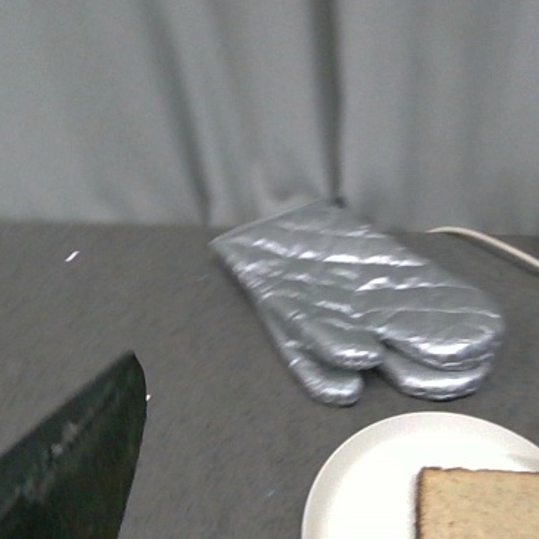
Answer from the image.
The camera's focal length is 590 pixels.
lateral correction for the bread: right
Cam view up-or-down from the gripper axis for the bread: down
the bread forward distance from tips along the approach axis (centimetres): 14
